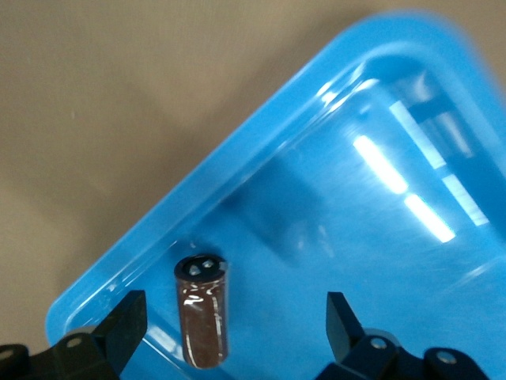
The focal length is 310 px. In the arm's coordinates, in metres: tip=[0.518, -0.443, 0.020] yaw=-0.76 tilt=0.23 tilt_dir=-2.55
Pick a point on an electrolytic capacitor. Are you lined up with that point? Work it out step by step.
Electrolytic capacitor: pixel (203, 310)
Spot straight below the gripper: (240, 281)
Offset right in the picture ~ -0.018 m
Offset up in the picture ~ 0.001 m
Picture right, in the arm's axes = (cos(yaw), sin(yaw)) = (cos(-0.76), sin(-0.76)) = (0.725, -0.689)
Picture up, in the arm's axes = (-sin(yaw), cos(yaw)) = (0.689, 0.725)
Move = offset right * picture right + offset up * picture up = -0.018 * (0.725, -0.689) + 0.001 * (0.689, 0.725) = (-0.012, 0.013) m
Goal = tip + move = (0.518, -0.443) + (-0.012, 0.013) = (0.506, -0.430) m
Distance to move = sqrt((-0.012)**2 + 0.013**2) = 0.018 m
Lined up (within 0.02 m)? 0.018 < 0.02, so yes
